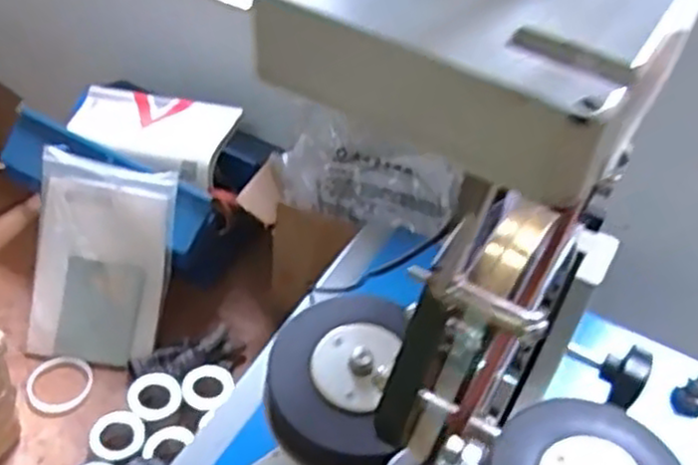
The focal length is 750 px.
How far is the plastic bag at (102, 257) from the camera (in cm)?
104.7
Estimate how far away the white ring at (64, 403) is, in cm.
102.8
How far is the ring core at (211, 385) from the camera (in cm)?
99.9
